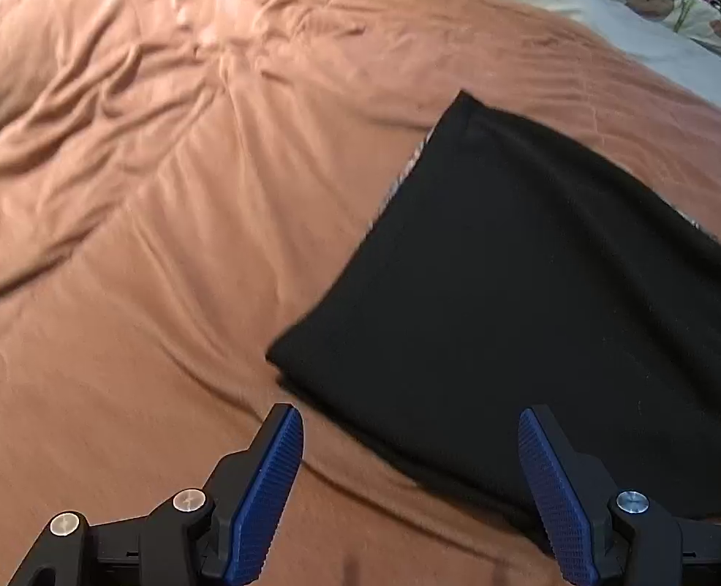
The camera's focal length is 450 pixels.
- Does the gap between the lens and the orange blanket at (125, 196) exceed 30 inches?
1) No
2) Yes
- 1
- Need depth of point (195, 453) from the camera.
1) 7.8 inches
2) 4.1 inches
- 1
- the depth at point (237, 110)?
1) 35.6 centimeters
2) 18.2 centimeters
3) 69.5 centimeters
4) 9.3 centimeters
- 1
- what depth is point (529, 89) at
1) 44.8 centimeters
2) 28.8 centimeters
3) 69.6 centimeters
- 1
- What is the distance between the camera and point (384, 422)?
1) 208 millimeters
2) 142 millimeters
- 1
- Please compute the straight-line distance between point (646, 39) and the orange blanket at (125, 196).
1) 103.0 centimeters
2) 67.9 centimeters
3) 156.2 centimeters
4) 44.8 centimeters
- 1
